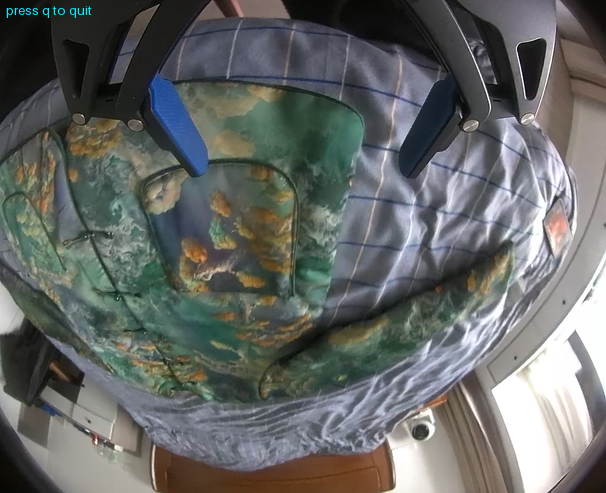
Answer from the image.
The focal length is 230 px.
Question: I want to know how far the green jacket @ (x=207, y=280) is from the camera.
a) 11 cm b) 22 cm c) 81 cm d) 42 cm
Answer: b

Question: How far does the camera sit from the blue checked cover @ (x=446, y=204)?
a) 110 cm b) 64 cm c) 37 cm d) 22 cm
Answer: d

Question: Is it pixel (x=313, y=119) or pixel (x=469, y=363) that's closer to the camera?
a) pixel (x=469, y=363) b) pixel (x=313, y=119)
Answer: b

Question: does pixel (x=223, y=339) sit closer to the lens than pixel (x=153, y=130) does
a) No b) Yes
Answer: a

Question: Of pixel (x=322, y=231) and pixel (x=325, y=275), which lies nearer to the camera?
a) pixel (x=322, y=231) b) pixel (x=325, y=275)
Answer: a

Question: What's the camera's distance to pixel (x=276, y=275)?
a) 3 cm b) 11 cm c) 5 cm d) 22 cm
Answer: d

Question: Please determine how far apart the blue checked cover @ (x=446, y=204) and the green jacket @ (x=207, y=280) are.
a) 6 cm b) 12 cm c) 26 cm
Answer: c

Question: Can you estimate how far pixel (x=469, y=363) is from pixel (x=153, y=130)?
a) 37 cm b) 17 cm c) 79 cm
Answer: c

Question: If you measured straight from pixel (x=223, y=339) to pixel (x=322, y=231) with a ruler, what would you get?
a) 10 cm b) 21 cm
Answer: b

